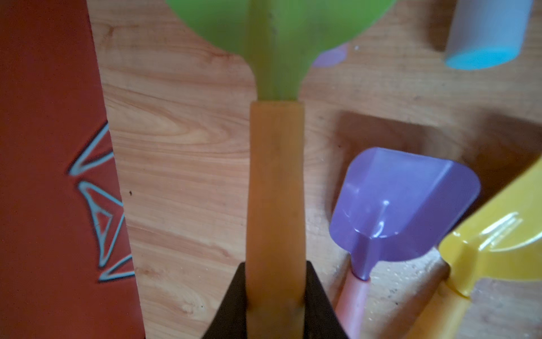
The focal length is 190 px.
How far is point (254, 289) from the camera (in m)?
0.070
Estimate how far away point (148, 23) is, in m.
0.142
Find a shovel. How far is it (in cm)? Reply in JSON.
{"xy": [405, 195], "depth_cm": 12.4}
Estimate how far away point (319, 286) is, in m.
0.075
